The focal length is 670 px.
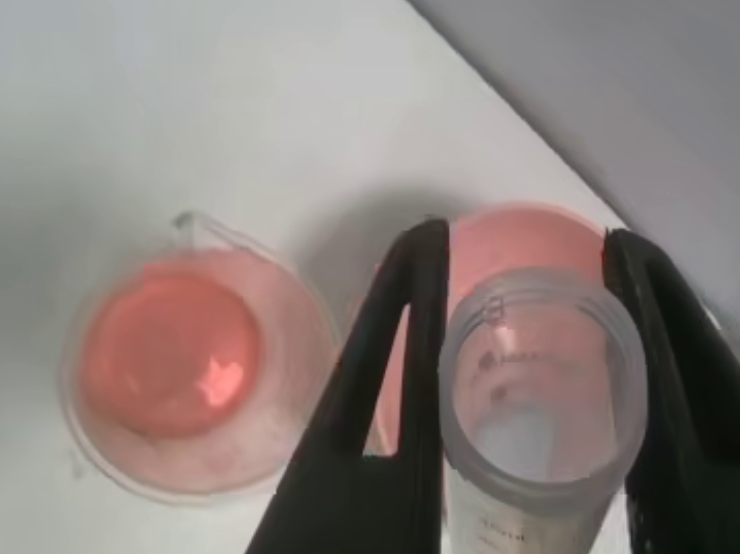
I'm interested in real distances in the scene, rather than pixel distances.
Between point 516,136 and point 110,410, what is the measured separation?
0.814 ft

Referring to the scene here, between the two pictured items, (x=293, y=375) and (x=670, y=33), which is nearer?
(x=670, y=33)

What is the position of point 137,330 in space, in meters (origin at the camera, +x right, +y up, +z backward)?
(-0.097, -0.023, -0.300)

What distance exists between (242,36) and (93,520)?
222 millimetres

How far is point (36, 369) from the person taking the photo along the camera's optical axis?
0.946 ft

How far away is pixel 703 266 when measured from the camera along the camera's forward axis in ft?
1.291

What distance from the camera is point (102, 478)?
294 millimetres

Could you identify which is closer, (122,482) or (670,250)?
(122,482)

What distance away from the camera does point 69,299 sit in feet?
0.965

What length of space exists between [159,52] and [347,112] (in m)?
0.088

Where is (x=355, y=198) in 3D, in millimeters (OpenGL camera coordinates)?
(-6, 39, -341)

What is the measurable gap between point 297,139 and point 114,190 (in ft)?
0.278

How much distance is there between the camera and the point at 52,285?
293 millimetres

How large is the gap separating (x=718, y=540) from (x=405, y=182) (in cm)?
29.7

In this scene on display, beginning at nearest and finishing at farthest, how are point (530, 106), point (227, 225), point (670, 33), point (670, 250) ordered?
point (670, 33) → point (227, 225) → point (530, 106) → point (670, 250)

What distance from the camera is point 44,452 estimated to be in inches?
11.31

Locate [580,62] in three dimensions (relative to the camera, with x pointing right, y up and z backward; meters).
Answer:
(0.104, 0.106, -0.320)

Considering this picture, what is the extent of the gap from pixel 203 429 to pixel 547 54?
24.3 centimetres

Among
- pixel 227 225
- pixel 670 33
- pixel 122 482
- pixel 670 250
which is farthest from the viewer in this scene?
pixel 670 250

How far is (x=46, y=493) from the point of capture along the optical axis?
0.287 meters

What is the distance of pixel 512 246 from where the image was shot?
32.3 centimetres

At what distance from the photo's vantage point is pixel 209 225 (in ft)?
1.036

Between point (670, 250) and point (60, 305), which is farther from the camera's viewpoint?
point (670, 250)
